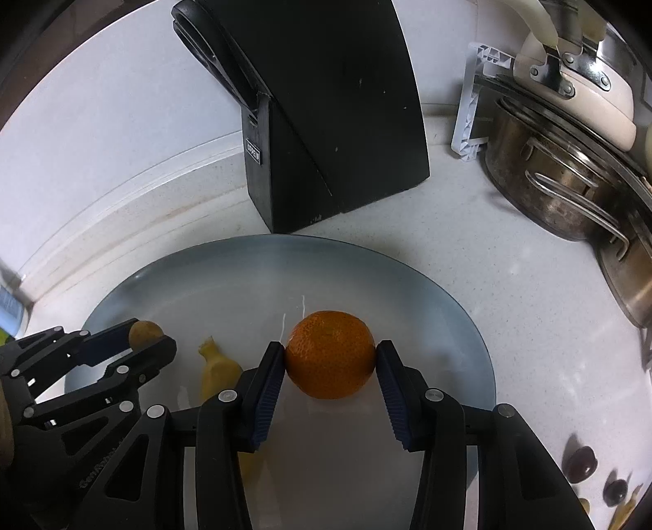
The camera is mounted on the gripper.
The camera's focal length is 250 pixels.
From where the camera stands, is the plate @ 449,310 or the orange @ 330,353 closer? Answer in a sentence.
Between the plate @ 449,310 and the orange @ 330,353, the one more in the foreground is the orange.

what's the real distance the plate @ 449,310 to the orange @ 330,353
Roughly is fine. Answer in a sentence.
In the real scene, the plate @ 449,310 and the orange @ 330,353 are separated by 0.08 m, point to point.

What's the camera depth reading for the spot at pixel 317,173? Roughly is fine. Answer in a sentence.
Measured from the camera, the spot at pixel 317,173 is 0.18 m away.

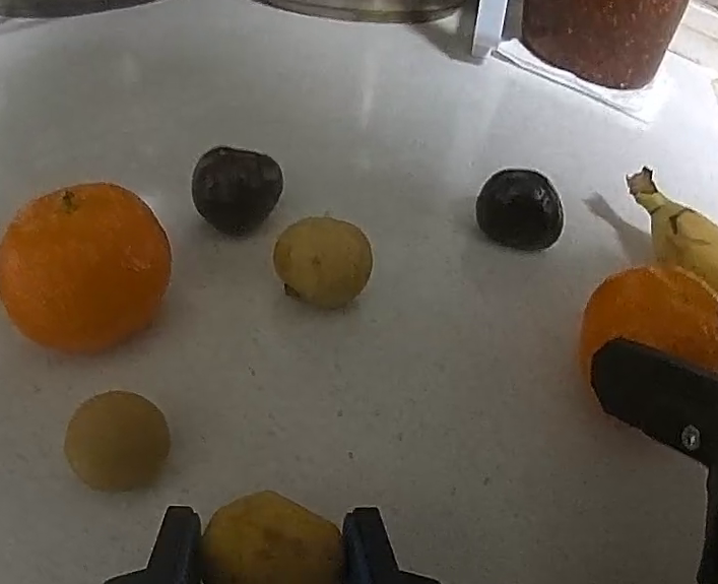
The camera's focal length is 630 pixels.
From where the camera stands, is the spot at pixel 387,370 or the small yellow round fruit @ 271,577 closer? Answer in a sentence.
Between the spot at pixel 387,370 and the small yellow round fruit @ 271,577, the one more in the foreground is the small yellow round fruit @ 271,577.

what's the real distance the spot at pixel 647,68 to the small yellow round fruit @ 271,577
Roughly is fine. Answer in a sentence.
In the real scene, the spot at pixel 647,68 and the small yellow round fruit @ 271,577 are separated by 0.34 m, point to point.

What's the camera depth reading for the spot at pixel 6,504? Roughly is fine. Answer in a sentence.
Measured from the camera, the spot at pixel 6,504 is 0.12 m away.

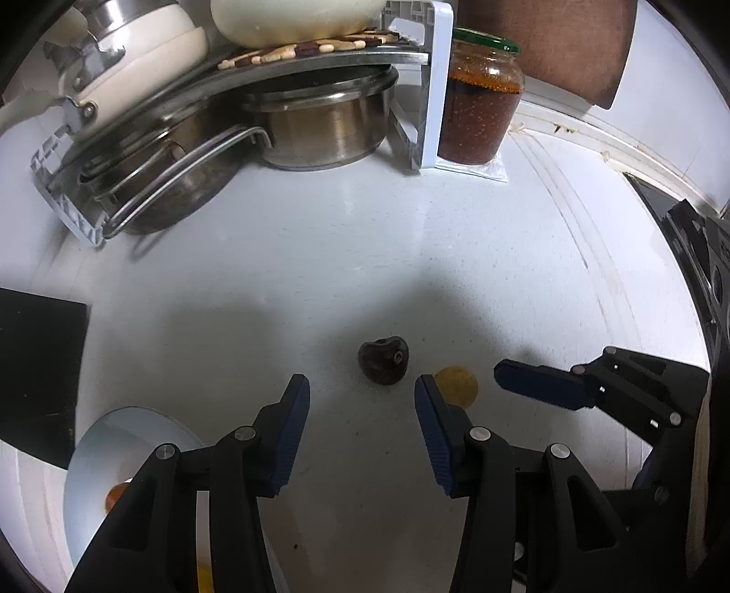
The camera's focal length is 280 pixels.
From where the camera stands, is the white bench @ 347,256 or the round yellow fruit @ 457,386 closer? Answer in a sentence.
Between the white bench @ 347,256 and the round yellow fruit @ 457,386, the one more in the foreground is the round yellow fruit.

what's the real distance the rack @ 424,87 to the round yellow fruit @ 457,386
Roughly is fine. Answer in a sentence.
In the real scene, the rack @ 424,87 and the round yellow fruit @ 457,386 are separated by 0.21 m, point to point.

What's the camera depth reading for the spot at pixel 518,98? Roughly is fine. Answer in a sentence.
Measured from the camera, the spot at pixel 518,98 is 0.18 m away.

